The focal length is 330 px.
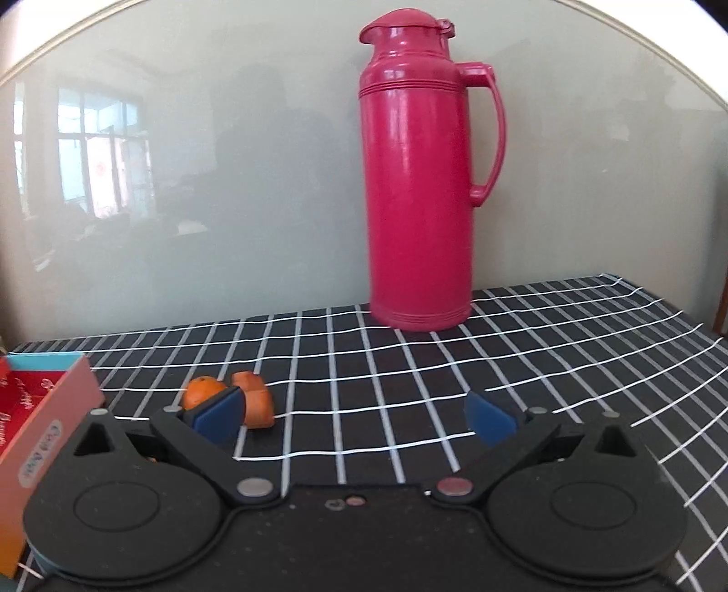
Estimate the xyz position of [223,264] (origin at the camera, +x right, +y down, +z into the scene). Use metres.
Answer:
(-0.194, -0.065, 0.460)

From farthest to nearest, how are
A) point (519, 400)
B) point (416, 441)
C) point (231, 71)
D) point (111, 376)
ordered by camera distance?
point (231, 71)
point (111, 376)
point (519, 400)
point (416, 441)

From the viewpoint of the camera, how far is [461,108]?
31.2 centimetres

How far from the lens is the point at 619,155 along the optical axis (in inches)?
17.74

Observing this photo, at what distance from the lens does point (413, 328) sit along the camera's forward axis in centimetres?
39.5

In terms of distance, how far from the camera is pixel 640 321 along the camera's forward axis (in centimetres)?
35.3

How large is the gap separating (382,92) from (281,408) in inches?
13.13

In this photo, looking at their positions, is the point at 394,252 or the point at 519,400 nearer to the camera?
the point at 519,400

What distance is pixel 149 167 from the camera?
391 mm

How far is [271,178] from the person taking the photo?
1.397 ft

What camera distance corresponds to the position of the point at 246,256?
461 millimetres

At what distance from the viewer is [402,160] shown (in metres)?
0.333

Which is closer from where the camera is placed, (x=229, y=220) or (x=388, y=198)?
(x=388, y=198)

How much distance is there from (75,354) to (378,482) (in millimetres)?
319

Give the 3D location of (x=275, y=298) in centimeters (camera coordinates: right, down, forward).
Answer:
(-12.0, -1.6, 48.8)

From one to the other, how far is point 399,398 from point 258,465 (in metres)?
0.133

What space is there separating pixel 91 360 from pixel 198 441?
1.440 feet

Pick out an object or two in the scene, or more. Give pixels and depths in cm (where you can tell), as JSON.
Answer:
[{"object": "box", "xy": [50, 410]}, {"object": "tall pink thermos jug", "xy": [419, 182], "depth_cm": 33.9}]
